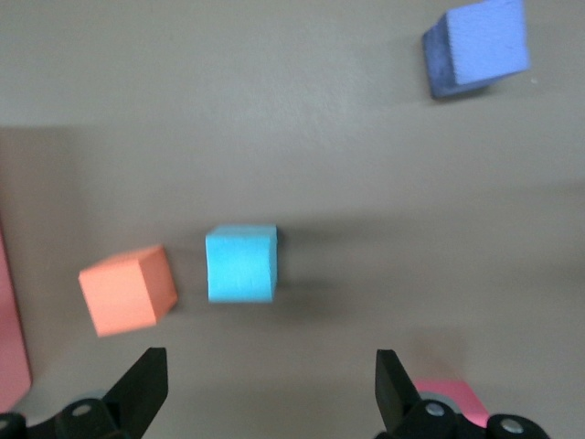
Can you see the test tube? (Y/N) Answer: N
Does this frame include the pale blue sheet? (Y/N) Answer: N
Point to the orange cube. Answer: (128,289)
